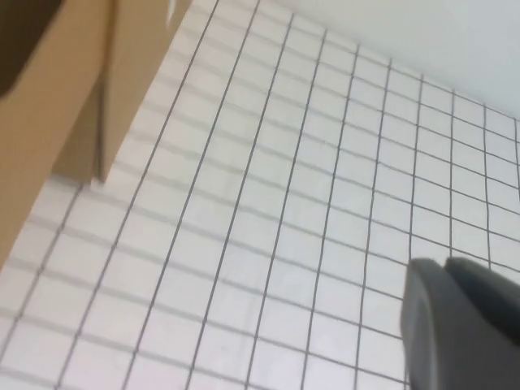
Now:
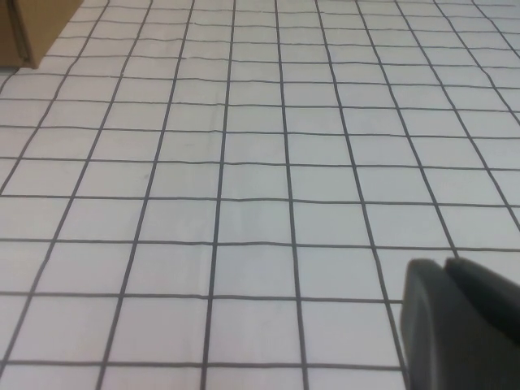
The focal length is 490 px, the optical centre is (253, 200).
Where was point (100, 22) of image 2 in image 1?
[171, 117]
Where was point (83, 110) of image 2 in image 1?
[140, 269]
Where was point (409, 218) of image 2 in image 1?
out of view
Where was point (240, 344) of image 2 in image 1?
out of view
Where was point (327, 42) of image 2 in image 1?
[372, 217]
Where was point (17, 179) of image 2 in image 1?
[75, 360]
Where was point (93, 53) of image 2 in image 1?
[160, 173]
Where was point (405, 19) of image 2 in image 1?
[449, 199]
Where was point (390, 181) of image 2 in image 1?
out of view
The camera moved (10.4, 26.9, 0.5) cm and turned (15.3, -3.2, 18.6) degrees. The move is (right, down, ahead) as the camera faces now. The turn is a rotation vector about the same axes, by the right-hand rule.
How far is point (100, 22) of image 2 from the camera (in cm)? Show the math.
In image 1: (171, 117)
Lens distortion: small
With the camera's turn undone = (171, 117) rotated by (-15.3, 3.2, -18.6) degrees = (198, 272)
Disparity in y = 272 - 22 = 250 px
Pixels from centre = 272 - 200 = 72 px
Depth = (focal length * move down - pixels from centre * move ahead) / disparity = (490 * 26.9 - 72 * 0.5) / 250 = (13181 - 36) / 250 = 13145 / 250 = 52.6 cm
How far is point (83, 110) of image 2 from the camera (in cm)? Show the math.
In image 1: (140, 269)
Lens distortion: small
With the camera's turn undone = (140, 269) rotated by (-15.3, 3.2, -18.6) degrees = (212, 439)
Disparity in y = 439 - 110 = 329 px
Pixels from centre = 439 - 200 = 239 px
Depth = (focal length * move down - pixels from centre * move ahead) / disparity = (490 * 26.9 - 239 * 0.5) / 329 = (13181 - 119.5) / 329 = 13061.5 / 329 = 39.7 cm
